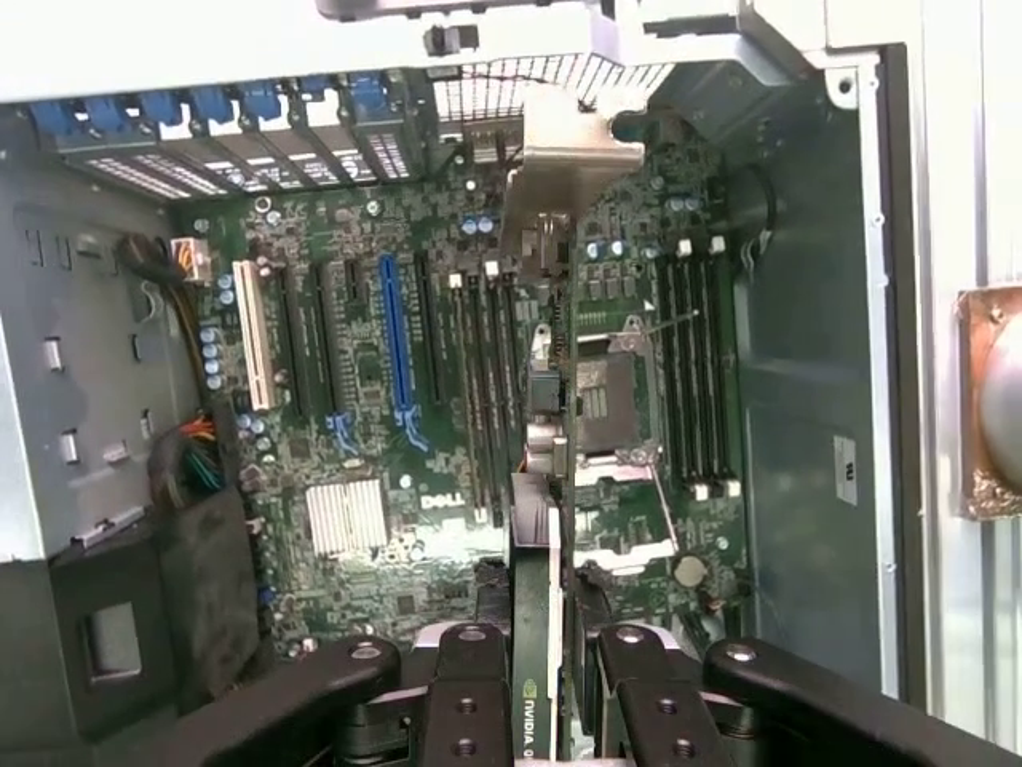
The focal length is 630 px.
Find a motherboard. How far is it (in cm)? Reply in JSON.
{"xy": [371, 331], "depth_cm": 37.7}
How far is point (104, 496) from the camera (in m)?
0.275
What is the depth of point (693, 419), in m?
0.391
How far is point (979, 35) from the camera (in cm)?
40.2
